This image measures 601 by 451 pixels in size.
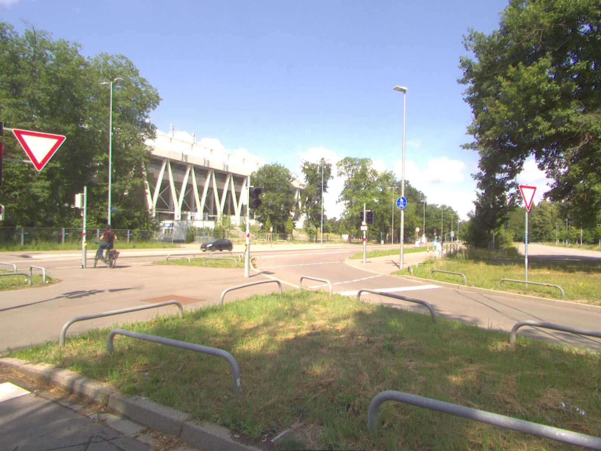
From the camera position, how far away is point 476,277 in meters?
13.8

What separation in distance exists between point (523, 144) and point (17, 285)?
20391 millimetres

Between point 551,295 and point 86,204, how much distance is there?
18.0 metres

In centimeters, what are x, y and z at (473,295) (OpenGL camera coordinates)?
(492, -190, -1014)

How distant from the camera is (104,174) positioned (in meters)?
44.6

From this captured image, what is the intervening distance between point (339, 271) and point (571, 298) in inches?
371

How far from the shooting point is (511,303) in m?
8.86

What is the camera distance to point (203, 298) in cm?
872

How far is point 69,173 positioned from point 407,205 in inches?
1650

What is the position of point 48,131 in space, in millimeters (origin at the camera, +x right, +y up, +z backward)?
(-5176, 1850, -7995)

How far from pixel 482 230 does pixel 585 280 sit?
22360mm

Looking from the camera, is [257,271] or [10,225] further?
[10,225]

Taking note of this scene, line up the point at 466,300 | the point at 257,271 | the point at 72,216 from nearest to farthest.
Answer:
1. the point at 466,300
2. the point at 257,271
3. the point at 72,216

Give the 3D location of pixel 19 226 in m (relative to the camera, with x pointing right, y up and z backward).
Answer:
(-28.30, -0.18, -39.18)

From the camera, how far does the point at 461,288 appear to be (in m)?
11.3

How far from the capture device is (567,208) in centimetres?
2616

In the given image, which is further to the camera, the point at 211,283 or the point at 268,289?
the point at 211,283

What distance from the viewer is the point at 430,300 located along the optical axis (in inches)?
349

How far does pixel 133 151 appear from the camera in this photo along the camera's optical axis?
151ft

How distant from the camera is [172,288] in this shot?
10386mm

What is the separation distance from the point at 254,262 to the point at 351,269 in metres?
6.20

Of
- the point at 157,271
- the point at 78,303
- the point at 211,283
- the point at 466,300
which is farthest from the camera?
the point at 157,271

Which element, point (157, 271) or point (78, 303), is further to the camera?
point (157, 271)
